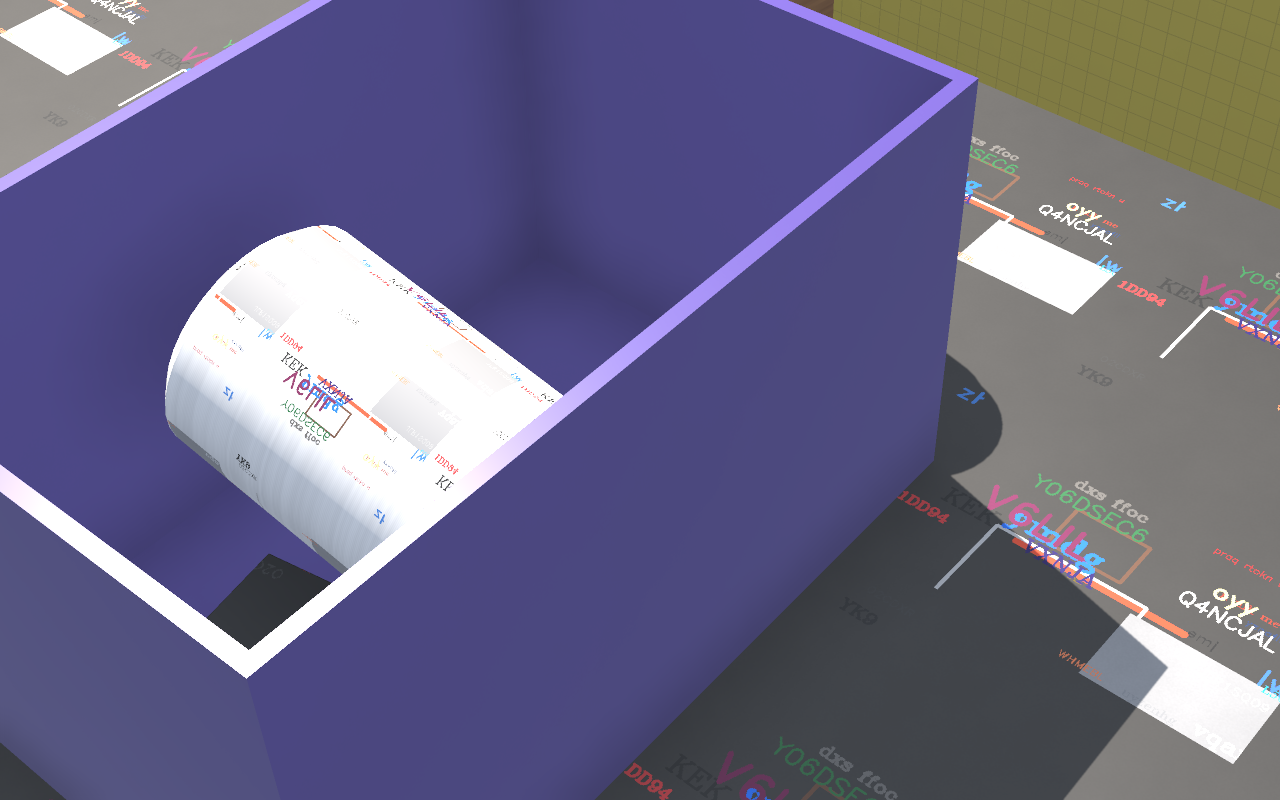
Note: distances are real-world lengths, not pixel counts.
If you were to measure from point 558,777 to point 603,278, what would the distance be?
0.26 m

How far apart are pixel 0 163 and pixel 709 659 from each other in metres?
0.44

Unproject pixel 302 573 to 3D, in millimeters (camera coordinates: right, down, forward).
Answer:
(-113, 58, 620)

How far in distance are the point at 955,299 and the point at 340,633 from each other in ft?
1.29

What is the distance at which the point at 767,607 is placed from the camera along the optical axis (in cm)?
63.3

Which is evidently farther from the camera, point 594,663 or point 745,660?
point 745,660

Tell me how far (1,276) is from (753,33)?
0.25m

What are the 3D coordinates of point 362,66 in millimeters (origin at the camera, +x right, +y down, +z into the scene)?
(-97, -116, 647)

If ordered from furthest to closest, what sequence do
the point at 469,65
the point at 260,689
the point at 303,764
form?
the point at 469,65 → the point at 303,764 → the point at 260,689

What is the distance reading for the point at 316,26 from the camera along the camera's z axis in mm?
621

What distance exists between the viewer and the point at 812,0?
877 millimetres

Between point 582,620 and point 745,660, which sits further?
point 745,660

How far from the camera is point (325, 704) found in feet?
1.46

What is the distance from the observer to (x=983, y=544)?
2.180ft

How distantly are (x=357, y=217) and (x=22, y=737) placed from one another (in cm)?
21.7

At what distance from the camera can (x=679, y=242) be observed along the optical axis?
28.13 inches

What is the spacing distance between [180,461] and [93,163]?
5.19 inches

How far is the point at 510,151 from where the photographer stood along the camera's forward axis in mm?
735

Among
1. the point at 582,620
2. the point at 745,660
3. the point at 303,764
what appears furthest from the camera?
the point at 745,660

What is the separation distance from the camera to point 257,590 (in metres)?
0.61

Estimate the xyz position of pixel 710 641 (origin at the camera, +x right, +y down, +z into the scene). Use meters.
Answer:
(0.023, 0.079, 0.608)

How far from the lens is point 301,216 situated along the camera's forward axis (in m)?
0.66
